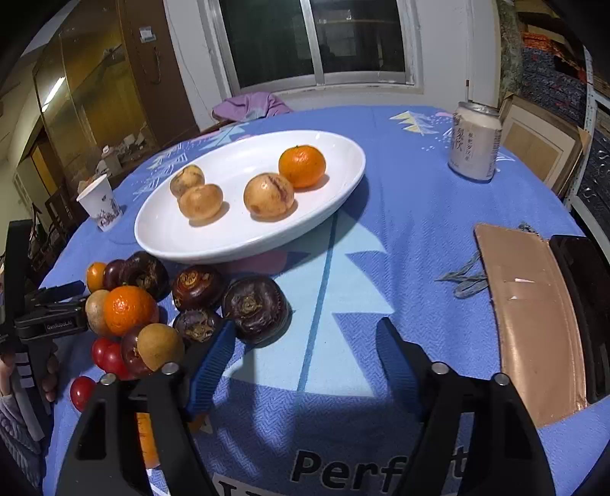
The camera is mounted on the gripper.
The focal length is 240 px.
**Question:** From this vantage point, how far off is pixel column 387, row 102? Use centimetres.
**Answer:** In camera coordinates, pixel column 387, row 102 has a depth of 104.4 centimeters.

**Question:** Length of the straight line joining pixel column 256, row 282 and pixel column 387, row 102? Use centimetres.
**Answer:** The distance separating pixel column 256, row 282 and pixel column 387, row 102 is roughly 136.2 centimeters.

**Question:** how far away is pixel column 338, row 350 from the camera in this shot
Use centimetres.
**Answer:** The camera is separated from pixel column 338, row 350 by 12.6 centimeters.

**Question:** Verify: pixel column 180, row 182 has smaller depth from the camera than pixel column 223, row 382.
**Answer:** No

